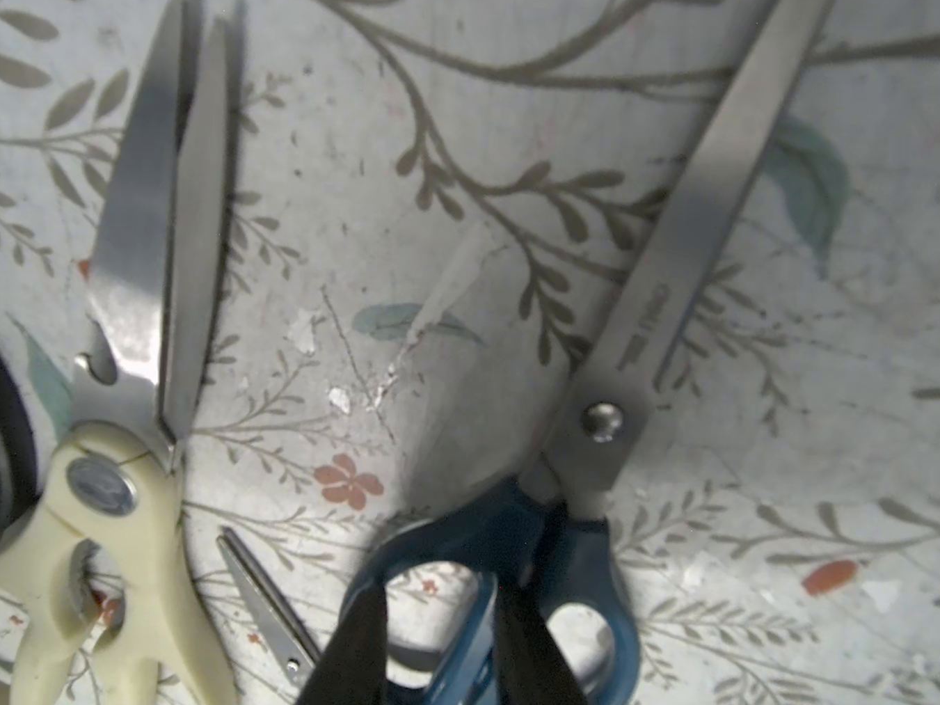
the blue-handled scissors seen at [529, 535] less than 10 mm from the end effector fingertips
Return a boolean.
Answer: false
